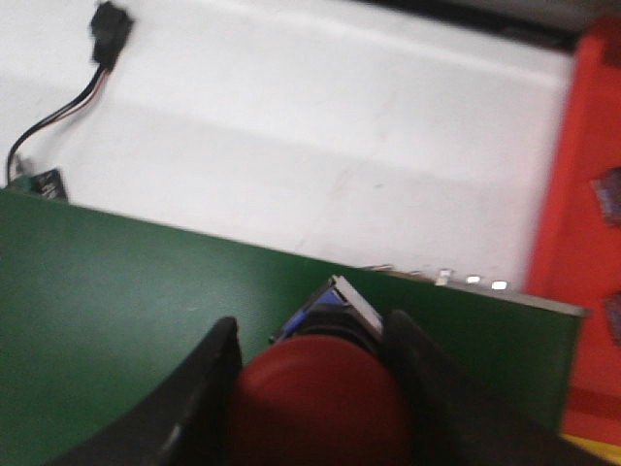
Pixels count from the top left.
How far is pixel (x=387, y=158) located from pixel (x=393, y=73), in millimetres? ~59 millimetres
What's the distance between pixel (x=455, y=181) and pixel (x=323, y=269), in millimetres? My estimate is 128 millimetres.
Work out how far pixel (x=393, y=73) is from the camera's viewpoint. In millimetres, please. The depth is 321 millimetres.
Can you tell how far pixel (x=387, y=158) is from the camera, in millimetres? That's 313 millimetres.
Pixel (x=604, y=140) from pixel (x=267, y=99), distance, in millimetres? That's roughly 222 millimetres.
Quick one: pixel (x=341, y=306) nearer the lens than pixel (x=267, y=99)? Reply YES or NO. YES
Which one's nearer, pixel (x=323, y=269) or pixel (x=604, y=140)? Pixel (x=323, y=269).
